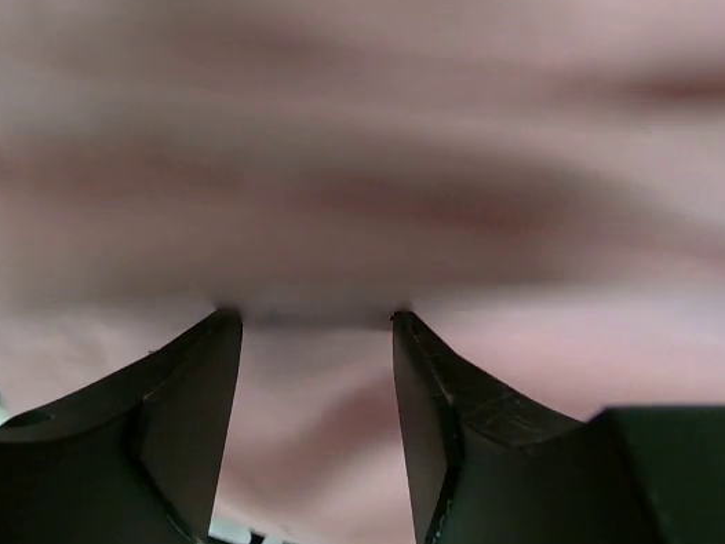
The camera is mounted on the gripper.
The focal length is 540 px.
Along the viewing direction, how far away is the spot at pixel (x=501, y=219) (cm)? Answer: It's 13.7 centimetres away.
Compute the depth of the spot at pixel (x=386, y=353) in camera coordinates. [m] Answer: Close to 0.175 metres.
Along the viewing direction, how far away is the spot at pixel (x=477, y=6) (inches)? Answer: Maybe 4.0 inches.
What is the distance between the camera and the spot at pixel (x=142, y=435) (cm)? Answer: 7.9 centimetres, roughly.
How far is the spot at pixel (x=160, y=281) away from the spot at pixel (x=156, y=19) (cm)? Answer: 7.7 centimetres or so.
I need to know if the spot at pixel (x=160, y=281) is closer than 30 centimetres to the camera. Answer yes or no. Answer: Yes.
